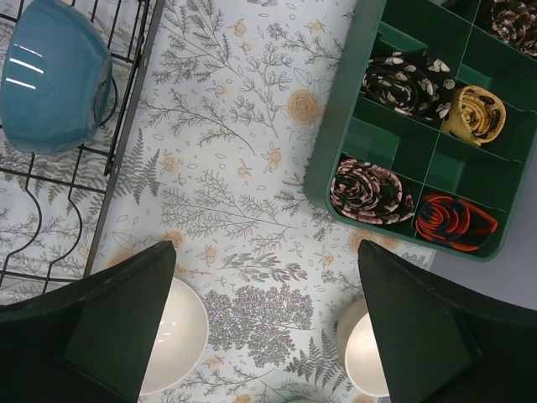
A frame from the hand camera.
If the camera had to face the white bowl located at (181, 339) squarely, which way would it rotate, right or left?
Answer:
left
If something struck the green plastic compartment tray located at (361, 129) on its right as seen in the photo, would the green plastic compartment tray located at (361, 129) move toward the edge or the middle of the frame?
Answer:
the middle
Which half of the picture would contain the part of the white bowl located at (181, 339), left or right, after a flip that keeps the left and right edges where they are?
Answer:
left
